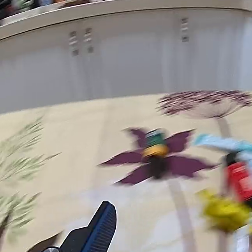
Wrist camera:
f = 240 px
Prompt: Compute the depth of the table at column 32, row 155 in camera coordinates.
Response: approx. 331 mm

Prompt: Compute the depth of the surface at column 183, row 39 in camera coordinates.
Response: approx. 1054 mm

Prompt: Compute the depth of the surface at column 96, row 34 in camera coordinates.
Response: approx. 1026 mm

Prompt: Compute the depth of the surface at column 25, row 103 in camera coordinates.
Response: approx. 1164 mm

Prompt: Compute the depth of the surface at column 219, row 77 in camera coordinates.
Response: approx. 1160 mm

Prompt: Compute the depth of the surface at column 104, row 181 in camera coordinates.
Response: approx. 265 mm

